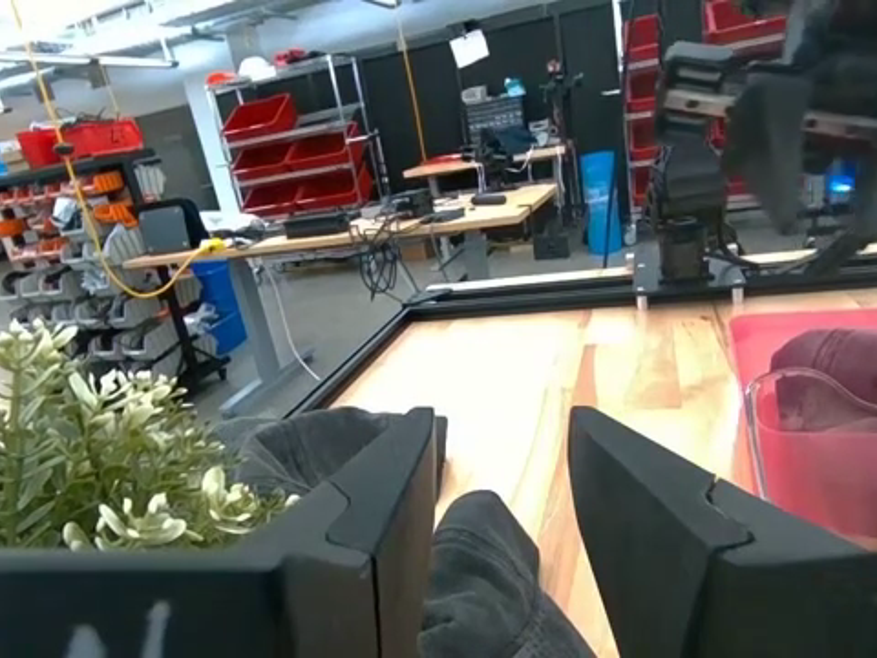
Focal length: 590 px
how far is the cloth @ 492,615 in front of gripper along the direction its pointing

Around 115mm to go.

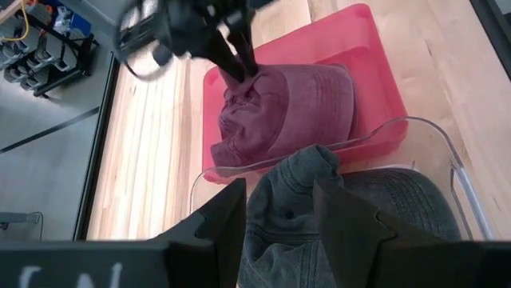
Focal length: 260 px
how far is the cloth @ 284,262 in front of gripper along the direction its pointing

Around 69mm to go.

